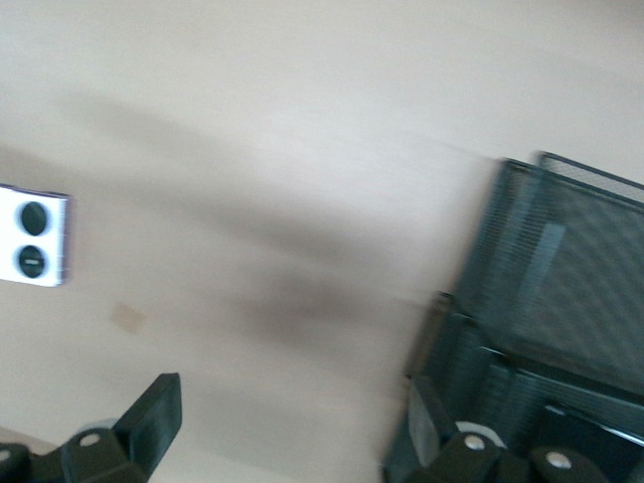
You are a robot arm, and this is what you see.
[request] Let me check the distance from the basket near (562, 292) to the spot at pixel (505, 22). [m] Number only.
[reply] 0.249
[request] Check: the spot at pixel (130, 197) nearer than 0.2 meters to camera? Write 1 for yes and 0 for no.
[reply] 0
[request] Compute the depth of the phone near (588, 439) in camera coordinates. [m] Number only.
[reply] 0.239
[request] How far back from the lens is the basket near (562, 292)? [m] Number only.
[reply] 0.366
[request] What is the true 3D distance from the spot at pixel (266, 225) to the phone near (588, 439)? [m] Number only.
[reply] 0.286
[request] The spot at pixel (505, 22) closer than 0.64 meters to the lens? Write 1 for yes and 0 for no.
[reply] 1
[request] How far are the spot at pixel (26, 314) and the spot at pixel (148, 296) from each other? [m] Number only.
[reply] 0.125
